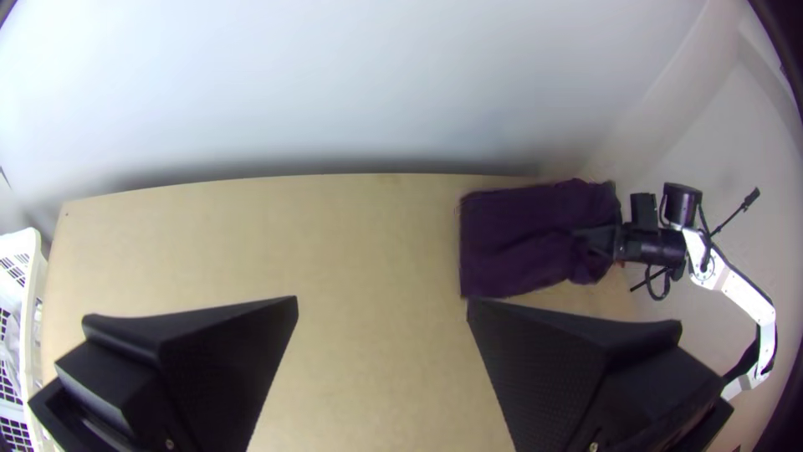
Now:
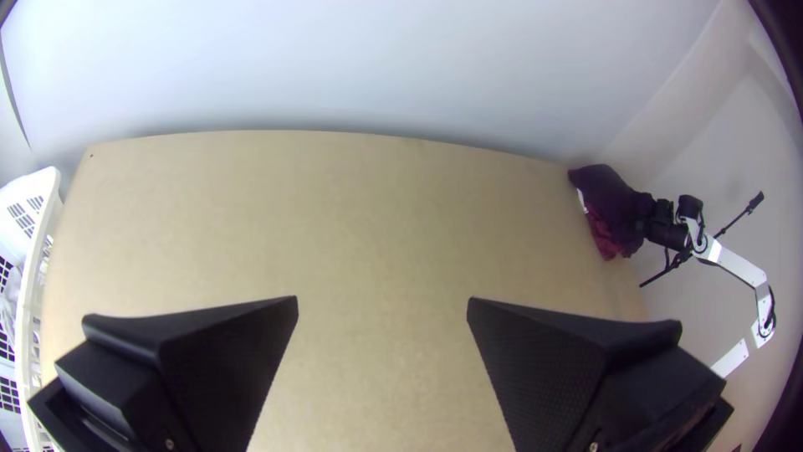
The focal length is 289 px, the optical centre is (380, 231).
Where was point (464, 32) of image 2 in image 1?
[437, 51]
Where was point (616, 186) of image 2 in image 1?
[607, 197]
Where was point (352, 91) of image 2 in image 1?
[321, 124]
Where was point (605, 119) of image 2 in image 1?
[594, 124]
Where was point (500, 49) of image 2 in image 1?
[478, 66]
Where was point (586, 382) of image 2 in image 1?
on the gripper
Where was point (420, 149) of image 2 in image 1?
[394, 184]
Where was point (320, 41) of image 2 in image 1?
[281, 76]
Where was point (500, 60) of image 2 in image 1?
[479, 77]
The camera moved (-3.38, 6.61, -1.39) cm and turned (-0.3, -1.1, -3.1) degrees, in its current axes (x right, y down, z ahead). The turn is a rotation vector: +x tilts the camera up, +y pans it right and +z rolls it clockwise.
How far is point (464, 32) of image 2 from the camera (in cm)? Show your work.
Match in image 1: (437, 51)
Lens distortion: too large to triangulate
Depth ≈ 42.2 cm
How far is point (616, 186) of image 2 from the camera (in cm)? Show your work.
Match in image 1: (607, 197)
Lens distortion: too large to triangulate
Depth ≈ 60.6 cm
